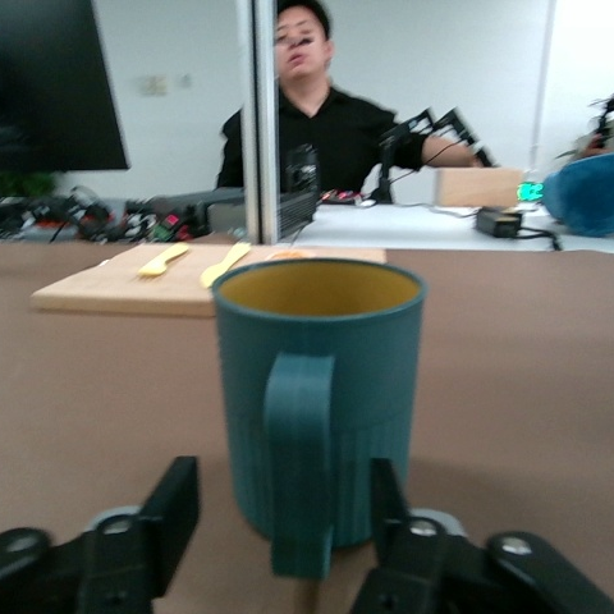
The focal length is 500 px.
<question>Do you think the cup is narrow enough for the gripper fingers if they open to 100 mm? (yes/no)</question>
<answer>yes</answer>
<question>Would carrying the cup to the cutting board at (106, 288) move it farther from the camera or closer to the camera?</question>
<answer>farther</answer>
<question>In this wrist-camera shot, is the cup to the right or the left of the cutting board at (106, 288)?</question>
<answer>right</answer>
